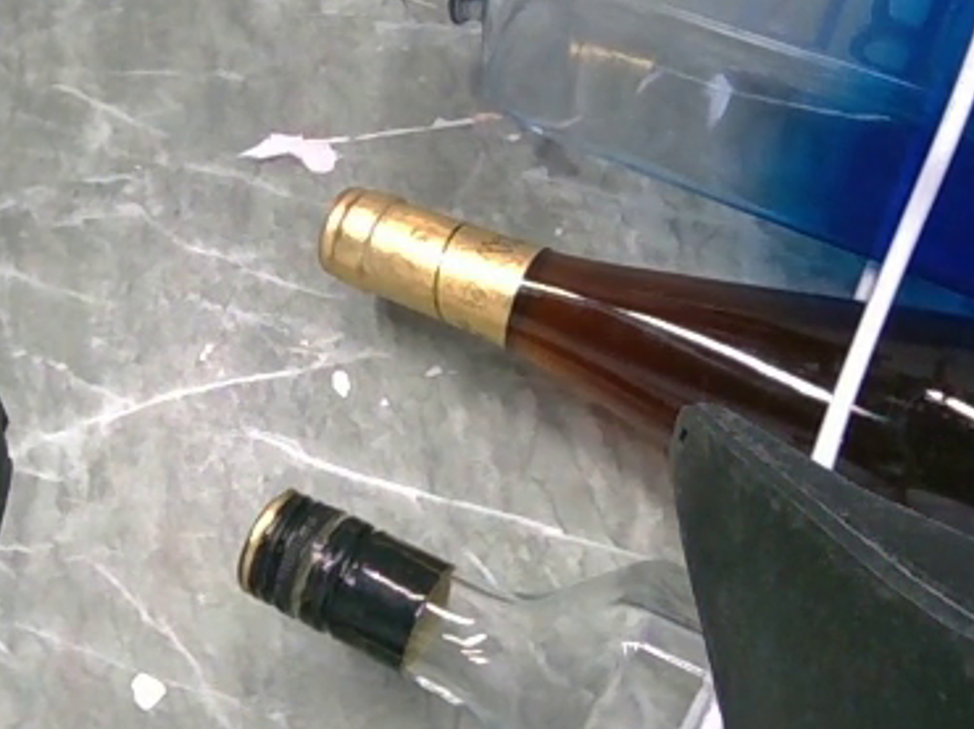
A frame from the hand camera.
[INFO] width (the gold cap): 0.03 m
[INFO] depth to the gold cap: 0.32 m
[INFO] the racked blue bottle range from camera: 0.29 m
